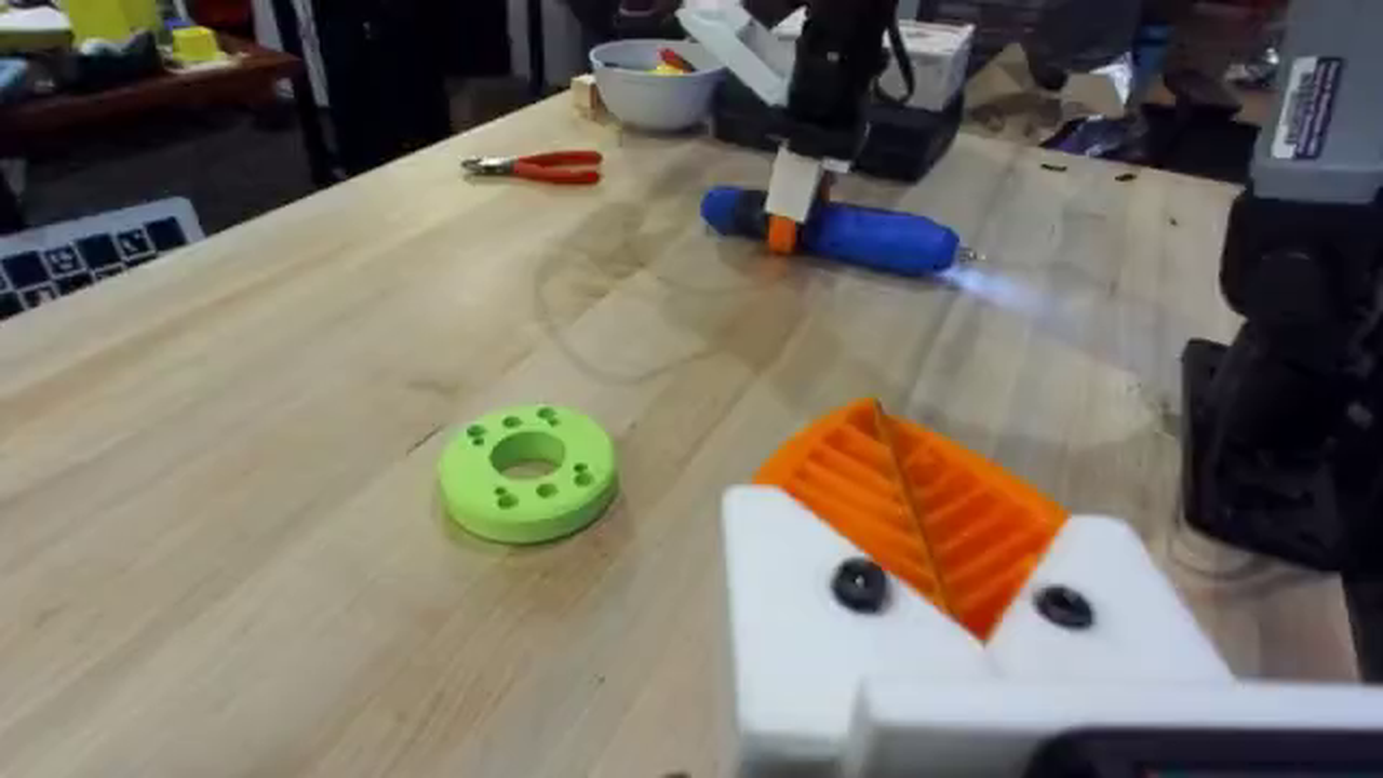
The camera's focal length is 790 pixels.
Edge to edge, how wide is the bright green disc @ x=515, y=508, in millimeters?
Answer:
Approx. 84 mm
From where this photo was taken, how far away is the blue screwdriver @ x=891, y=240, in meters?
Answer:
Approx. 0.608 m
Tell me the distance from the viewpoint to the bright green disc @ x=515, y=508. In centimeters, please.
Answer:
Approx. 37.1 cm
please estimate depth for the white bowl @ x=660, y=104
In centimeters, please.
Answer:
Approx. 82.3 cm
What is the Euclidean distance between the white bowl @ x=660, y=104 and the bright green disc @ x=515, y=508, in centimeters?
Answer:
Approx. 57.9 cm
